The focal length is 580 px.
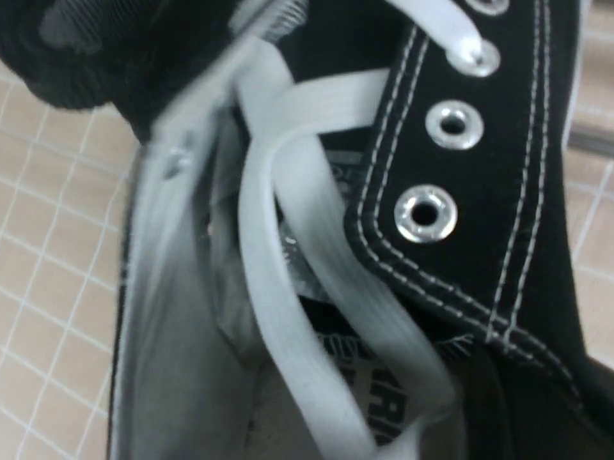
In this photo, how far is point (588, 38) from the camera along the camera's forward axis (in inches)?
12.74

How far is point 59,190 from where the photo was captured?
1.503 ft

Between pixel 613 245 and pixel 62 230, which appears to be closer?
pixel 613 245

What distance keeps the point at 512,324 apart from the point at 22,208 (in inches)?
18.66

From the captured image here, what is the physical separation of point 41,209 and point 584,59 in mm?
398

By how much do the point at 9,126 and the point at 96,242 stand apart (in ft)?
0.49

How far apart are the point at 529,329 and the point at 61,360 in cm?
42.3

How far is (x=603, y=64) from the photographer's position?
0.32 meters

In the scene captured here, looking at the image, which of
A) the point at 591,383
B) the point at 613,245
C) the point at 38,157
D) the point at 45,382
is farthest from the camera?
the point at 38,157

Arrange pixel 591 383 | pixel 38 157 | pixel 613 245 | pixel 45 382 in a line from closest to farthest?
pixel 591 383, pixel 613 245, pixel 45 382, pixel 38 157

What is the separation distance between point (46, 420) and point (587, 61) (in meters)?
0.43

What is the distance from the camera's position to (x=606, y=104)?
0.32 meters

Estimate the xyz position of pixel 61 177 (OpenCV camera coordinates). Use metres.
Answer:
(-0.197, -0.042, 0.460)

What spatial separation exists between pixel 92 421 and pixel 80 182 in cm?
18.2

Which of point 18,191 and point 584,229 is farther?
point 18,191

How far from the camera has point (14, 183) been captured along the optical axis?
0.48 m

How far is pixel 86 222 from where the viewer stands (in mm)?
442

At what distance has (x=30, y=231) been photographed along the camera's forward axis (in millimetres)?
464

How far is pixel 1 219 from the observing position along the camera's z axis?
0.48 metres

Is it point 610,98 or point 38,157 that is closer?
point 610,98

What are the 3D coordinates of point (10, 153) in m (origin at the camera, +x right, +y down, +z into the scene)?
(-0.252, -0.065, 0.488)

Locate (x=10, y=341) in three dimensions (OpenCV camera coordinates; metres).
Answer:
(-0.237, 0.089, 0.455)

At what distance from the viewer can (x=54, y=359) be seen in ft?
1.43
